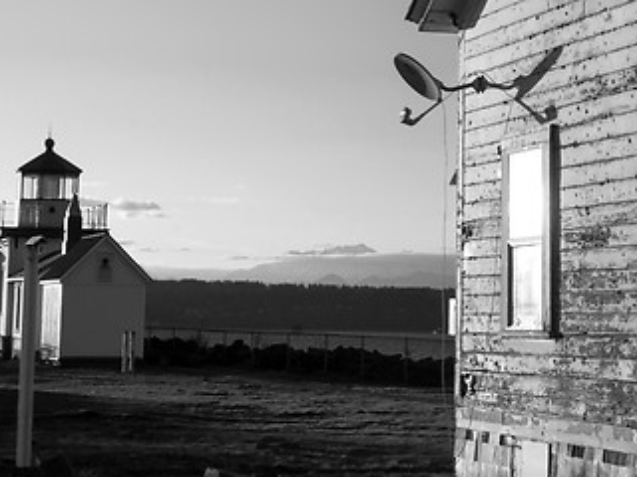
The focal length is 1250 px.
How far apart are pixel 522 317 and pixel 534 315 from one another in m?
0.15

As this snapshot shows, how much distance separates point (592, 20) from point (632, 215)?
1532 millimetres

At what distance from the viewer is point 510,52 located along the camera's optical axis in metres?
9.91

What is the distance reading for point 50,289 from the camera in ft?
129

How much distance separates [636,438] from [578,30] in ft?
9.73

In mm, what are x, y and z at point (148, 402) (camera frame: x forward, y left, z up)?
(23647, 3172, -3070)

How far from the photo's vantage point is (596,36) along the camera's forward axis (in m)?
8.87

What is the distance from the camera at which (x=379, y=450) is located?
15864 millimetres

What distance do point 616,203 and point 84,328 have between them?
31.7 meters

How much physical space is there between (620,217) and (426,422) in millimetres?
11994

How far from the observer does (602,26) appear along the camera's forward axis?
882 centimetres

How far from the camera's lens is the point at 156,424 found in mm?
19179

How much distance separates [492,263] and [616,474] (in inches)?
85.2

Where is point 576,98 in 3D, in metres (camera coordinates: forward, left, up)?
(9.02, -1.87, 1.02)

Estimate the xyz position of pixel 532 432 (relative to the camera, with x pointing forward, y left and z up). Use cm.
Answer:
(935, -161, -146)

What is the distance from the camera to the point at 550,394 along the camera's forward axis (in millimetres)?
9178

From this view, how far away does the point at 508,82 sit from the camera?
9.90 meters

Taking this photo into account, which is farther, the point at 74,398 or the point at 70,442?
the point at 74,398

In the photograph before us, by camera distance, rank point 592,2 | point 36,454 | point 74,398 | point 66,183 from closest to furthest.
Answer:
point 592,2, point 36,454, point 74,398, point 66,183

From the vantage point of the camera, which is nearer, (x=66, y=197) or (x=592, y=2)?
(x=592, y=2)

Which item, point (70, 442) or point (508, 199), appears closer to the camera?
point (508, 199)

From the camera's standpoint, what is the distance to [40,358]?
39.8 meters

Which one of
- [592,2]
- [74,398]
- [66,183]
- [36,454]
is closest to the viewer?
[592,2]
